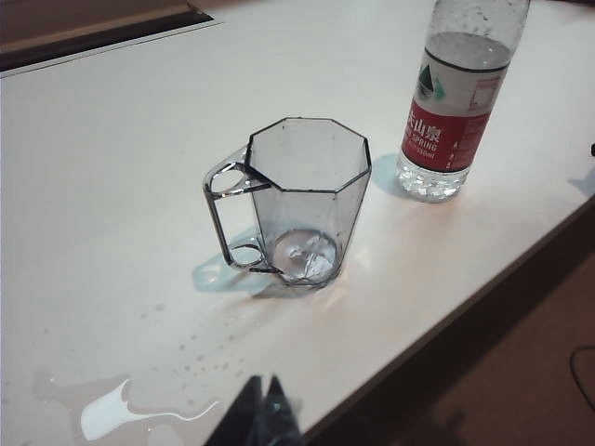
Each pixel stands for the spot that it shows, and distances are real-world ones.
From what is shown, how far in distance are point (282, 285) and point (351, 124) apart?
0.735 feet

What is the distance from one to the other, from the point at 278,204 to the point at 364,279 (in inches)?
4.15

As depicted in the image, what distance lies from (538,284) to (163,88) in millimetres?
1012

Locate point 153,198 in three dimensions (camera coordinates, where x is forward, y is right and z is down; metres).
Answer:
(0.374, -0.134, -0.023)

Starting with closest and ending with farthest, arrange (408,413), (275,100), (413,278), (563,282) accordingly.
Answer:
1. (413,278)
2. (275,100)
3. (408,413)
4. (563,282)

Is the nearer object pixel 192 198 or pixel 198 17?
pixel 192 198

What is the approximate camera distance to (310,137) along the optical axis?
0.28m

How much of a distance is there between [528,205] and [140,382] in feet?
1.12

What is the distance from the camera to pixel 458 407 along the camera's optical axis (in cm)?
86.6

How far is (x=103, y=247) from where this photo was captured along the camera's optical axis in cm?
33.4

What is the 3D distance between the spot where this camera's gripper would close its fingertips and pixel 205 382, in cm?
18.5

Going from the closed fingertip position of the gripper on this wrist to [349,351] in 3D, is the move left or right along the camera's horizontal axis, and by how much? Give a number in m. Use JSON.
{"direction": "right", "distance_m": 0.038}

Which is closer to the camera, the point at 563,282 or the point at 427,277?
the point at 427,277

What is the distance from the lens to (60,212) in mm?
359

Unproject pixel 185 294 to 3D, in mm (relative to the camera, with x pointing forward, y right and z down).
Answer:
(306, -87, 51)

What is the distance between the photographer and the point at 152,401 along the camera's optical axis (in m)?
0.25

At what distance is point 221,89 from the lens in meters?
0.51

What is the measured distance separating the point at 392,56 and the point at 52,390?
1.757 feet

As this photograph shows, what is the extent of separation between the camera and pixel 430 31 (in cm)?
29.0

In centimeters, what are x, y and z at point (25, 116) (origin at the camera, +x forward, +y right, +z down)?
(45.5, -30.1, -11.6)

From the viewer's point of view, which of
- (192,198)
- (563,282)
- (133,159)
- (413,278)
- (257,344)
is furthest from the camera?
(563,282)

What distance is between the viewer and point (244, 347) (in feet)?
0.91

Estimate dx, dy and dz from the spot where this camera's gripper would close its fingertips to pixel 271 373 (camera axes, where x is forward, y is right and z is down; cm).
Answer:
(17.2, -1.2, 5.6)

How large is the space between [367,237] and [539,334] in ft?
2.77

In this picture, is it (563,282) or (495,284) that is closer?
(495,284)

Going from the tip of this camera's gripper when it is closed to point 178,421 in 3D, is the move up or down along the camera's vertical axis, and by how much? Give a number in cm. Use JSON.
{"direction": "down", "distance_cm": 7.7}

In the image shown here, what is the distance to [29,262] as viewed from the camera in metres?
0.32
